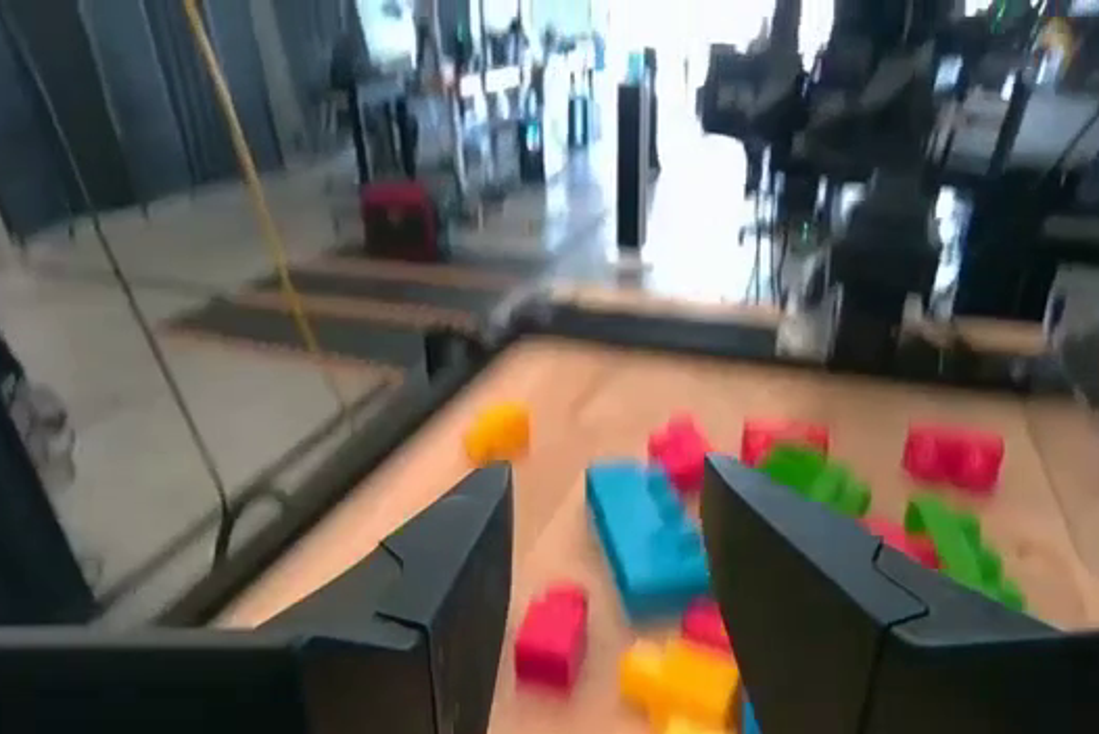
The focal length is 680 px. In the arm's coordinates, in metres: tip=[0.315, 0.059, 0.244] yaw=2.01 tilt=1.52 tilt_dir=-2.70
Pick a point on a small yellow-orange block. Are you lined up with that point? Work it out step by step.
Small yellow-orange block: at (677, 678)
Going straight down, the gripper lands: below the picture
Error right in the picture: about 0.047 m
Error up in the picture: about 0.157 m
Picture right, in the arm's axes = (cos(yaw), sin(yaw)) = (cos(2.01), sin(2.01)) = (-0.425, 0.905)
Picture up, in the arm's axes = (-sin(yaw), cos(yaw)) = (-0.905, -0.425)
Move = error right * picture right + error up * picture up = 0.047 * (-0.425, 0.905) + 0.157 * (-0.905, -0.425) = (-0.162, -0.024) m
Target = tip + move = (0.315, 0.059) + (-0.162, -0.024) = (0.153, 0.035) m
Distance to move = sqrt((-0.162)^2 + (-0.024)^2) = 0.164 m
Lined up (within 0.02 m)? 0.164 >= 0.02, so no
